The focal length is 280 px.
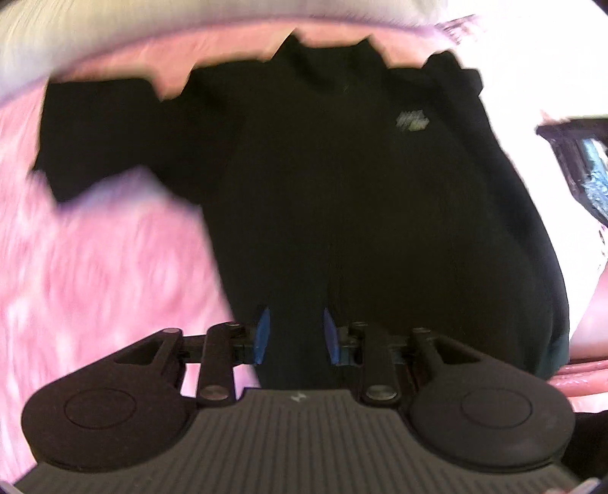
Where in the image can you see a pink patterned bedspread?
(94,266)

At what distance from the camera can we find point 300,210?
26.7cm

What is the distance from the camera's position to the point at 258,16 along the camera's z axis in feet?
1.304

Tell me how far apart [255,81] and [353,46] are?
8.16 inches

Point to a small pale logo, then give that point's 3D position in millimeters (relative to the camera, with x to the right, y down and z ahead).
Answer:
(411, 121), at (153, -183, 346)

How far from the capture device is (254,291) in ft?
0.780

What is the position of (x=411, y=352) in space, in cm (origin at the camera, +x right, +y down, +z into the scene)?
(3.9, 3.5, 9.1)

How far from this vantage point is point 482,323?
261mm

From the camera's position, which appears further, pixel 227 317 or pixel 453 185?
pixel 453 185

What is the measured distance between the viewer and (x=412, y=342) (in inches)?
3.65

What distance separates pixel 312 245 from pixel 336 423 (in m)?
0.211

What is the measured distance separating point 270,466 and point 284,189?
252 mm

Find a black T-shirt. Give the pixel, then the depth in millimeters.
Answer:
[341, 190], 285 millimeters

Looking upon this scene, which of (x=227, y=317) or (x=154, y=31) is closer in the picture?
(x=227, y=317)

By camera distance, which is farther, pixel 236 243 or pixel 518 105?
pixel 518 105

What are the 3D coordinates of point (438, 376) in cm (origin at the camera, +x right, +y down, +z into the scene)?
(3.7, 3.3, 6.5)

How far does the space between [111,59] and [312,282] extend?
1.524 ft

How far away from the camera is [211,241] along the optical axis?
0.803ft

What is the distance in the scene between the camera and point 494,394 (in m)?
0.053

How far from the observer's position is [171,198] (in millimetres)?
252
